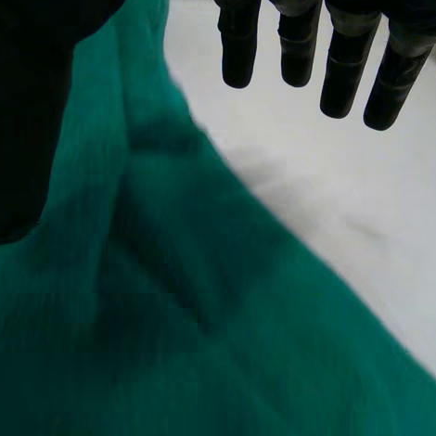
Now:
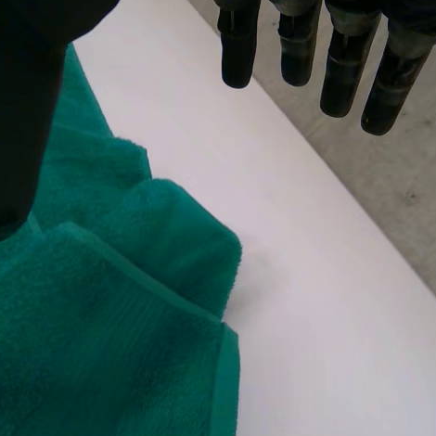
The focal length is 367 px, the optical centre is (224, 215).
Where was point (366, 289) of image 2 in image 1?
out of view
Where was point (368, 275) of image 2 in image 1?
out of view
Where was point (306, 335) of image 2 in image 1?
out of view
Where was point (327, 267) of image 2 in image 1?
out of view
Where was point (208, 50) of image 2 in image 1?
out of view
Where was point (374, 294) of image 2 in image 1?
out of view
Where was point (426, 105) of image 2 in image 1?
out of view
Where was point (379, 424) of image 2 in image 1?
out of view
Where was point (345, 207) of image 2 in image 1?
out of view
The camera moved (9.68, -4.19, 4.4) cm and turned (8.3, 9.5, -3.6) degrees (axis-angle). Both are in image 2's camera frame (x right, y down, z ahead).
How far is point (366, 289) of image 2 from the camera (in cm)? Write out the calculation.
In image 1: out of view, so can't triangulate
Depth: about 47.1 cm
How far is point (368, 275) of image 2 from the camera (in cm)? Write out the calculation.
In image 1: out of view, so can't triangulate
Depth: about 50.1 cm
